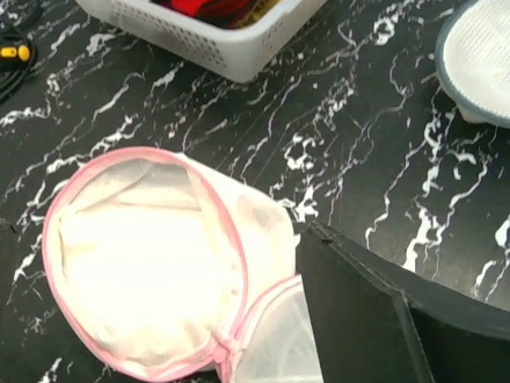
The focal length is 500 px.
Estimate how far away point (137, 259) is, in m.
0.412
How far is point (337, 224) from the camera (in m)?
0.443
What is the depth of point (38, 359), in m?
0.428
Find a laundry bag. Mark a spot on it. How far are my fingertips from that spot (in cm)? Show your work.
Where the fingertips would meet: pixel (155, 233), depth ≈ 14.9 cm
Laundry bag: pixel (172, 243), depth ≈ 41.6 cm
Ahead = object depth - fingertip depth = 41.6 - 14.9 = 26.7 cm
Right of the fingertips ≈ 0.0 cm
Down from the fingertips ≈ 4.0 cm
Straight-line distance = √(ahead² + right² + down²) = √(26.7² + 0.0² + 4.0²) = 27.0 cm
